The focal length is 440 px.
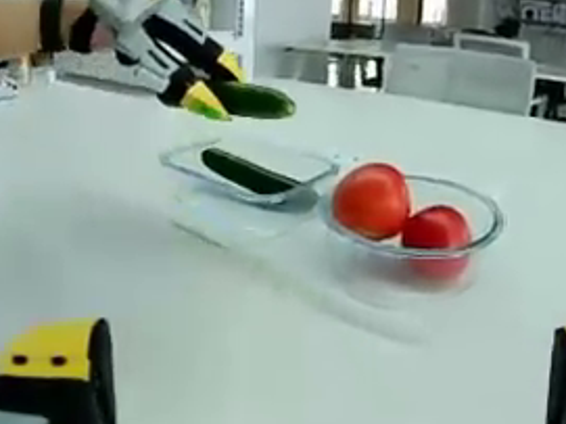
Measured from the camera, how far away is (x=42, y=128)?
2.740ft

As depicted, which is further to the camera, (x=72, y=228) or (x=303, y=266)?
(x=72, y=228)

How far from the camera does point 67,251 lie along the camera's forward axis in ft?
1.393

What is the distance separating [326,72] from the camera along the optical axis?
3.417 metres

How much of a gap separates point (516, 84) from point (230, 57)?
94.8 centimetres

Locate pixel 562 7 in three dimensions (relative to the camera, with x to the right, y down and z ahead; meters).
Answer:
(4.655, -3.224, 5.647)

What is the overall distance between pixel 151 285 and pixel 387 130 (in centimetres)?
63.7

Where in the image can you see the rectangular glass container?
(247,176)

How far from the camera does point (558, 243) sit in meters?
0.436

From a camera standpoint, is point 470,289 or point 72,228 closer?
point 470,289

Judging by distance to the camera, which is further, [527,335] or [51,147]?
[51,147]

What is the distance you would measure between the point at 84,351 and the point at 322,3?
378.0 cm

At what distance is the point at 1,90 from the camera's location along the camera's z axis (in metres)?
1.074

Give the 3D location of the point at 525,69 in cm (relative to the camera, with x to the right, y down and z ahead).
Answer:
(65.9, -36.5, 102.1)

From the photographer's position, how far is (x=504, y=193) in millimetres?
572

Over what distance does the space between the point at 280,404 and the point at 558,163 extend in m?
0.675

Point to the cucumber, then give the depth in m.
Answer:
[249,101], 0.401 m

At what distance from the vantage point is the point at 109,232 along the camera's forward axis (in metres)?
0.468

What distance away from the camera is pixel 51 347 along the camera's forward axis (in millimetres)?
88
